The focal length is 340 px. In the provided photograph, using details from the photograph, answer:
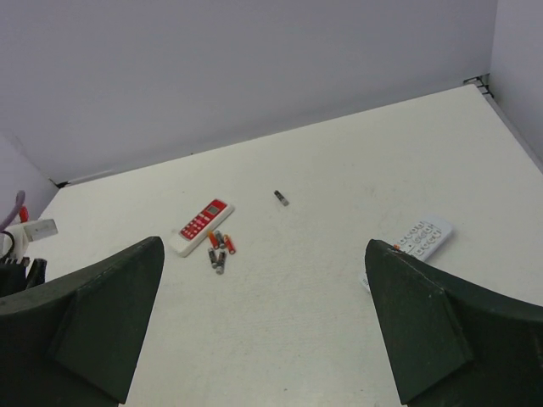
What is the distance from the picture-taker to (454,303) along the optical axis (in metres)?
0.079

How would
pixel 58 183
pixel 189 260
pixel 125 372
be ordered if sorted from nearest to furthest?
pixel 125 372 < pixel 189 260 < pixel 58 183

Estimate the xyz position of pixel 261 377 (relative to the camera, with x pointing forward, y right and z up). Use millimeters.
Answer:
(407, -10, -215)

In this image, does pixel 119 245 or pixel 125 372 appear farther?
pixel 119 245

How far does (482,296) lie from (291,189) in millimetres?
549

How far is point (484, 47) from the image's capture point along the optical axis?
2.117ft

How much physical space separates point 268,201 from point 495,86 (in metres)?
0.508

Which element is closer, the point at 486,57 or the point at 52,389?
the point at 52,389

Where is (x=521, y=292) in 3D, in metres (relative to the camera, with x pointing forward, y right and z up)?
(0.372, 0.284, -0.102)

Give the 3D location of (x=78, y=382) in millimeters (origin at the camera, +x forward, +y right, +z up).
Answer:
(83, -48, -45)

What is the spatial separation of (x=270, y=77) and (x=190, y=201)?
31.8 centimetres

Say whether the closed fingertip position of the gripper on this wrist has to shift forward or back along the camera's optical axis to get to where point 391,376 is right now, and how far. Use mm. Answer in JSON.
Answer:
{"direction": "forward", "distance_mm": 211}

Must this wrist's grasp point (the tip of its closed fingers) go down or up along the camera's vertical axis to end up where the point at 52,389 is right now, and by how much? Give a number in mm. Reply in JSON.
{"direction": "down", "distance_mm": 23}

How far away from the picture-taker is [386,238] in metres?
0.483

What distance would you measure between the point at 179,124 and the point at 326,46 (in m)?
0.394

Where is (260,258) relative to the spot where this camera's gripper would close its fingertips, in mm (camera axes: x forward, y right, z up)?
(388, -11, -71)

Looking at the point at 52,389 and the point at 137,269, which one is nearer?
the point at 52,389

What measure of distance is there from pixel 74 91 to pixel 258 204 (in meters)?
0.535

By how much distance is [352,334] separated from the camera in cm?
40.5

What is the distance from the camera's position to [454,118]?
2.008 feet

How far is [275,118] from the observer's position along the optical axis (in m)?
0.796

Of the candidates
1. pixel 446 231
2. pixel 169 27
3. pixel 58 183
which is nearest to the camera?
pixel 446 231

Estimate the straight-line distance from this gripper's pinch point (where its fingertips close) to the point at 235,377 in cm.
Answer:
33.9

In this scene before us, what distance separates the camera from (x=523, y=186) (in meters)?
0.464

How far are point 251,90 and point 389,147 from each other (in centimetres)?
32.9

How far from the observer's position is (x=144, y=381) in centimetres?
45.7

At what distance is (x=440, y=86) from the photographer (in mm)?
707
